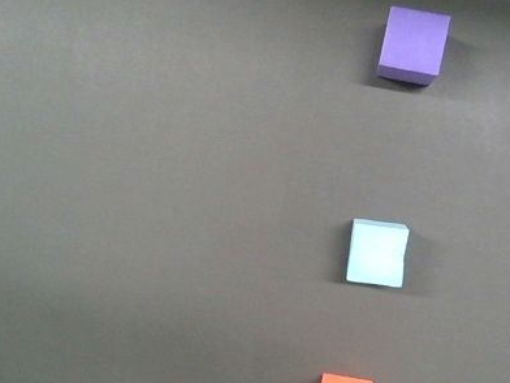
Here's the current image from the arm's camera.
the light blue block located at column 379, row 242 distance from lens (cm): 54.8
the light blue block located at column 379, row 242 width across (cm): 5.8
